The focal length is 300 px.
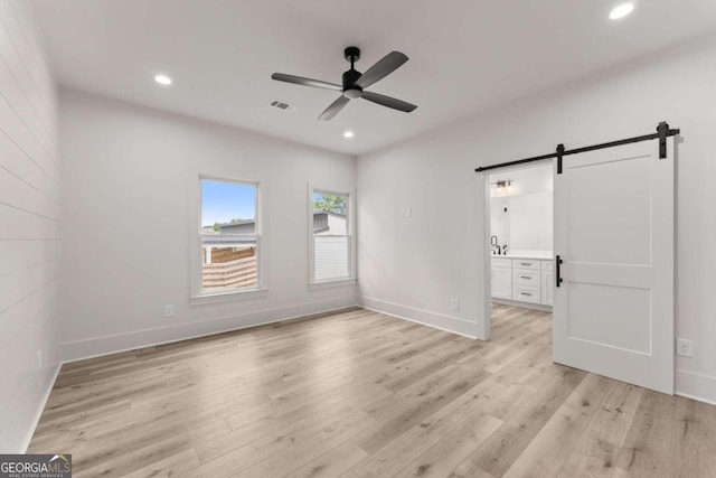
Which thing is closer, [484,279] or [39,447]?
[39,447]

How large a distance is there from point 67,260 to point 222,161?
6.66ft

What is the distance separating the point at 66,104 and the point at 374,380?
13.8 feet

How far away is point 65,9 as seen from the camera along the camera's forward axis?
2121mm

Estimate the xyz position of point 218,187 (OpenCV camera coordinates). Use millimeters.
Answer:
(-1990, -735, 4324)

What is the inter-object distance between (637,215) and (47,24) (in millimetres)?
4978

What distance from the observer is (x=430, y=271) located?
14.7 ft

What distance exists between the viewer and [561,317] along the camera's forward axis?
3.11 metres

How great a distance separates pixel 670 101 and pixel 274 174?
4.50 meters

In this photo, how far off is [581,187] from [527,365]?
1847 millimetres

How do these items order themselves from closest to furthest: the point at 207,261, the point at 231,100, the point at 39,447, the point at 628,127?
the point at 39,447
the point at 628,127
the point at 231,100
the point at 207,261

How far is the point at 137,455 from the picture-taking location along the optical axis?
1.81 metres

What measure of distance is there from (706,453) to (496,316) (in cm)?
320

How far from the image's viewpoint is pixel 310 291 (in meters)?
5.11

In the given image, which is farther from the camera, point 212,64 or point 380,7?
point 212,64

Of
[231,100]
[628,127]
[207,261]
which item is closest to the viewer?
[628,127]

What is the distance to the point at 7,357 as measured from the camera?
154 centimetres

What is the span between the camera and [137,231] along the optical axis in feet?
11.8

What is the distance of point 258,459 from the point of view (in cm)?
177

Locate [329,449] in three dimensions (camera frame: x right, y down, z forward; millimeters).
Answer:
(-175, 1287, 1853)

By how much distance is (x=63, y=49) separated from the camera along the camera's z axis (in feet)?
8.38

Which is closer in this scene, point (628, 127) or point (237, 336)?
point (628, 127)

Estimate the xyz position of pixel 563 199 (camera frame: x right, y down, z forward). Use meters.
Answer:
(2.08, -0.40, 3.07)
